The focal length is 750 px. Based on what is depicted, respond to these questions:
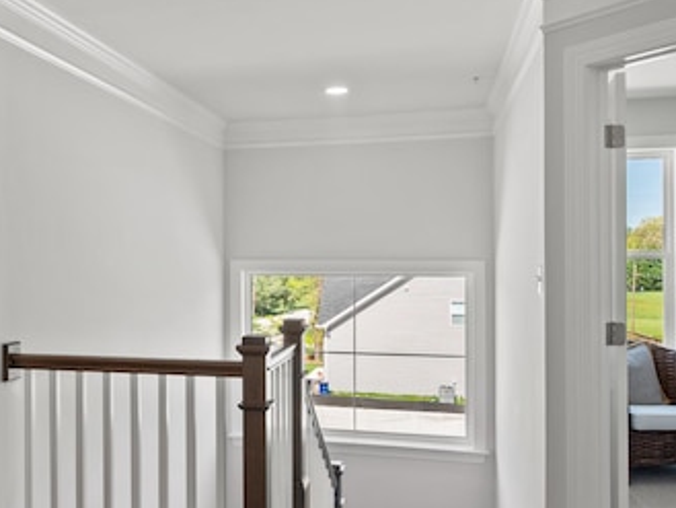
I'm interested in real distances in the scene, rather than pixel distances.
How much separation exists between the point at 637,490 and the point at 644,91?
2.61m

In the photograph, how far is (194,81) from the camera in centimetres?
432

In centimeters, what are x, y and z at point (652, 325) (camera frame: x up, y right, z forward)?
(-52, 217, 561)

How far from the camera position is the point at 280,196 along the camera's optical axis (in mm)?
5578

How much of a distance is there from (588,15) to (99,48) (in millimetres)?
2097

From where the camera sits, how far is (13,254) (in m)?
2.81

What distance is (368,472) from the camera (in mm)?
5383

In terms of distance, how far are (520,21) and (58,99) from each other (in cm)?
201

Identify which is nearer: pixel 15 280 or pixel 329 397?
pixel 15 280

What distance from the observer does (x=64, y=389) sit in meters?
3.23

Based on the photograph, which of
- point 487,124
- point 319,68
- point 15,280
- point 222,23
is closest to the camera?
point 15,280

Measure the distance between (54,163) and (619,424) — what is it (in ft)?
8.13

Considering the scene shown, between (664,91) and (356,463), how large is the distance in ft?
10.7

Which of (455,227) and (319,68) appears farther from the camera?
(455,227)

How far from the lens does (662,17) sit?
273 centimetres

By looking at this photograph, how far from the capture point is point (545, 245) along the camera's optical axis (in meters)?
2.98

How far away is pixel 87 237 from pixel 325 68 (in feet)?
5.22

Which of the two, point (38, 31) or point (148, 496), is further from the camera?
point (148, 496)

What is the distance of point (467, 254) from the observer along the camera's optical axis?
539cm

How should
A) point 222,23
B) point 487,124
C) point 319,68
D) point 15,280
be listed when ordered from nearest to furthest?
1. point 15,280
2. point 222,23
3. point 319,68
4. point 487,124

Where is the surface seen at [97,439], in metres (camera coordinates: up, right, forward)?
(-0.89, -1.16, 3.45)

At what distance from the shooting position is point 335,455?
5.45m

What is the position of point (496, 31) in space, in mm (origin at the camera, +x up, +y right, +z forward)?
(993, 696, 3666)
